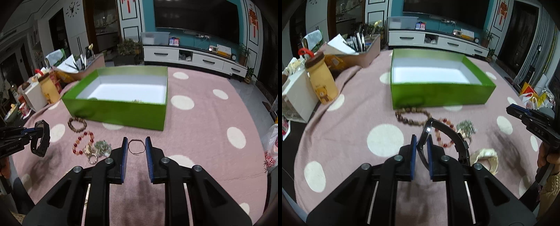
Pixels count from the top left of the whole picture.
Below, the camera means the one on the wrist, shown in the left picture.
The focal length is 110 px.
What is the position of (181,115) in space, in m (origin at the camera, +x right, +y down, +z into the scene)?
(0.111, 0.006, 0.258)

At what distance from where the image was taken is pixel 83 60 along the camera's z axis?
45.5cm

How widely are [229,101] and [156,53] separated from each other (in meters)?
1.60

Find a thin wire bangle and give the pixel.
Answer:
(136, 146)

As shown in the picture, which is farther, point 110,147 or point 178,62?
point 178,62

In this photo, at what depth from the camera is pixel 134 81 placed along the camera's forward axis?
0.39 metres

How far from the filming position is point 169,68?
495 millimetres

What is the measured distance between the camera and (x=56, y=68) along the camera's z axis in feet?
1.18

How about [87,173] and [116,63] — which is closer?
[87,173]

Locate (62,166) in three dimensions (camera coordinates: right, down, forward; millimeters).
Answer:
(-167, 119, 172)

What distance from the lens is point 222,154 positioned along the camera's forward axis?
16.0 cm

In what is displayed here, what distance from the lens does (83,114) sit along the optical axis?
261mm

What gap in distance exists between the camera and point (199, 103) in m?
0.28

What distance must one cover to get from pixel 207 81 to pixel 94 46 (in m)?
2.79

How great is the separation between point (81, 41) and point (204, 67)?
2.82 meters

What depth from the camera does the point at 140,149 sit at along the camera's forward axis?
0.20m

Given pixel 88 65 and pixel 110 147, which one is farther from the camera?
pixel 88 65

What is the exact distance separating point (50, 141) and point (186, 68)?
1.95 m
